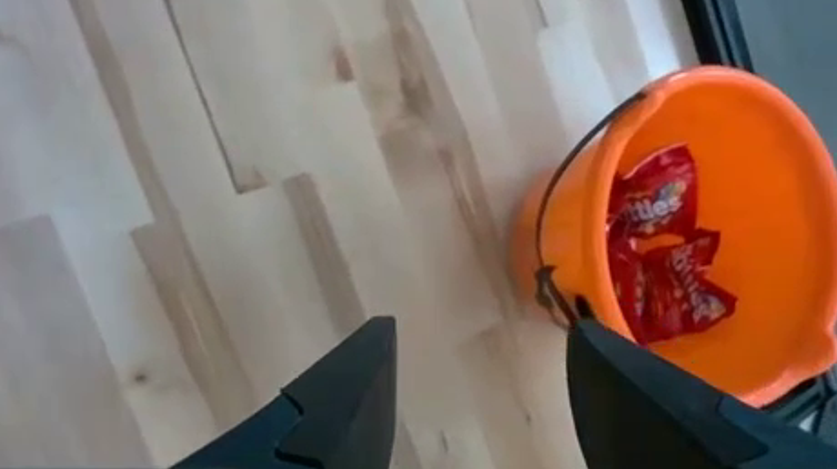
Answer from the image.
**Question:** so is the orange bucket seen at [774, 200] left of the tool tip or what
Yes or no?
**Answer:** No

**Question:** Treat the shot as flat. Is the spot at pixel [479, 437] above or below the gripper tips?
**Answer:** Below

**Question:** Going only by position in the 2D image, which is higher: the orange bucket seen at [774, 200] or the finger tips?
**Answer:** The orange bucket seen at [774, 200]

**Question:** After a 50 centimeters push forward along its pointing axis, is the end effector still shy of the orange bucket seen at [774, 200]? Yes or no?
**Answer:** No

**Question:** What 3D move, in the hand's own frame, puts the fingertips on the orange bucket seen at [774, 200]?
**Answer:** Right 17.8 centimeters, down 3.6 centimeters and forward 22.9 centimeters

